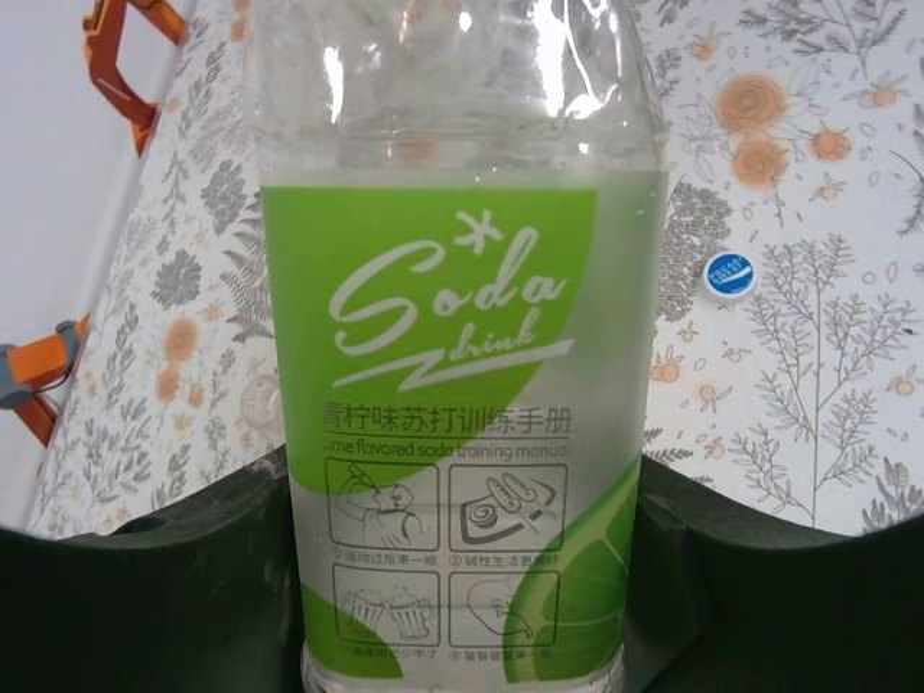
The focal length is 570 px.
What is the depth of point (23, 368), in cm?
55.5
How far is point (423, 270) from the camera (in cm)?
6.8
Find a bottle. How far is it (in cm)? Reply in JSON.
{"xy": [459, 152], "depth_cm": 6.6}
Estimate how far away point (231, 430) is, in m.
0.467
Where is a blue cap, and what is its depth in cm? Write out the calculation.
Location: (729, 275)
Edges: (726, 253), (733, 301)
Span in the image = √((733 - 726)² + (301 - 253)²) = 49 px
Actual span ≈ 2.9 cm
Distance from the camera = focal length · actual span / span in the image = 570 · 2.9 / 49 = 33.7 cm
